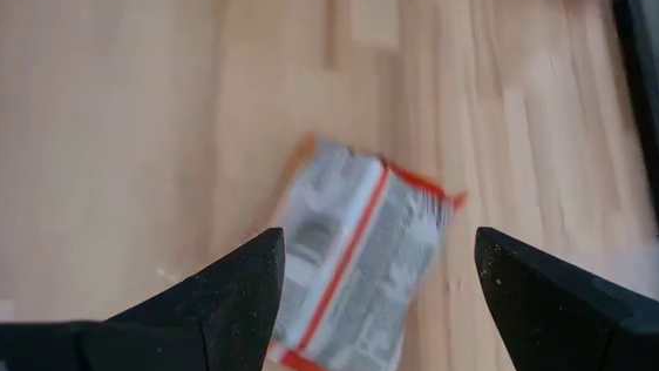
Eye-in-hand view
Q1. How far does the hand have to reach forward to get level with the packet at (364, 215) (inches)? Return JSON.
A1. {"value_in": 4.2}

